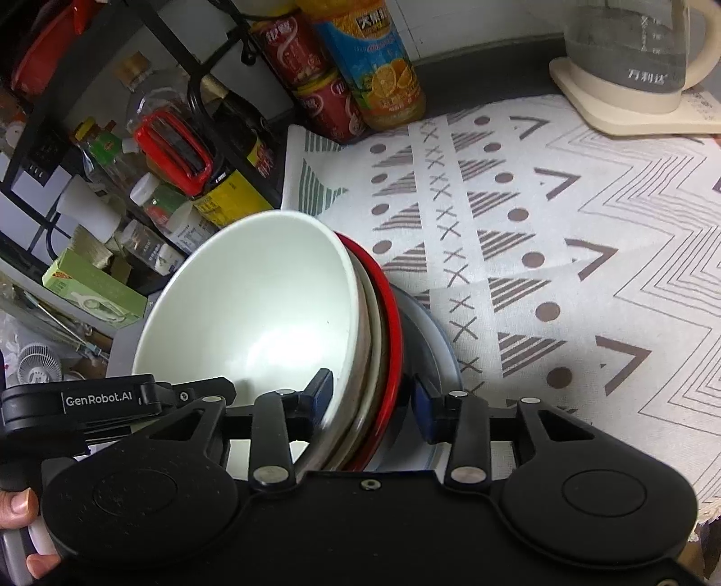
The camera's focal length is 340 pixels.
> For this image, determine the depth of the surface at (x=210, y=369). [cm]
About 18.6 centimetres
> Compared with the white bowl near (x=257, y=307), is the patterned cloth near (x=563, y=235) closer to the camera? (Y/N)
N
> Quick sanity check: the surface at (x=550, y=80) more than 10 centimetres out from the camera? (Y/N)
Y
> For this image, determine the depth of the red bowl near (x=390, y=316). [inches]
About 5.1 inches
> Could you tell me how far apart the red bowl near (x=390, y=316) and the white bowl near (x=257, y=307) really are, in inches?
About 3.7 inches
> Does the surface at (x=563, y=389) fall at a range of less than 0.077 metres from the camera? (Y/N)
N
